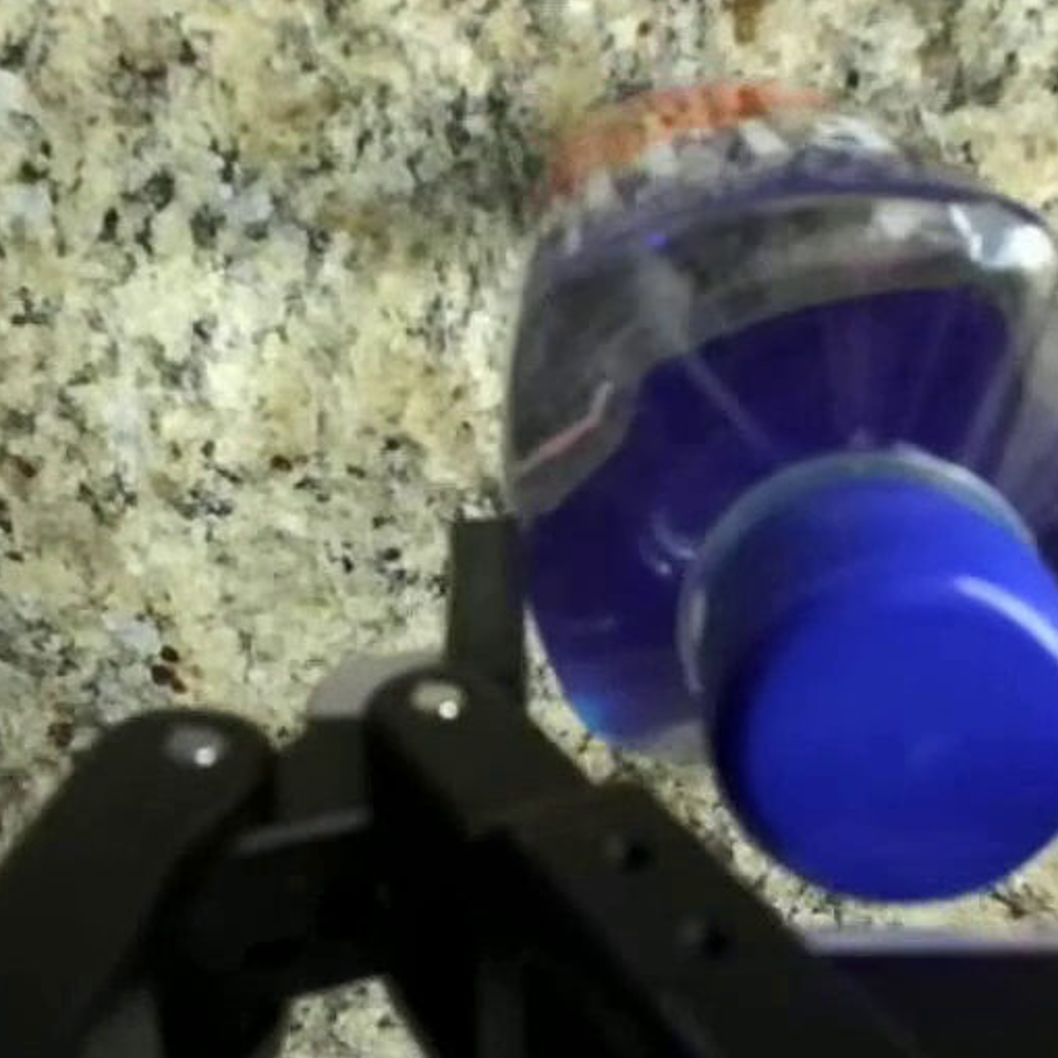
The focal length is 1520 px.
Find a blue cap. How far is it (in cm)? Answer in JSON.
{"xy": [903, 681], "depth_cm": 12.3}
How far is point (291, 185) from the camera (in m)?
0.28
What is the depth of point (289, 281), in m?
0.28
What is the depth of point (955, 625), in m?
0.12
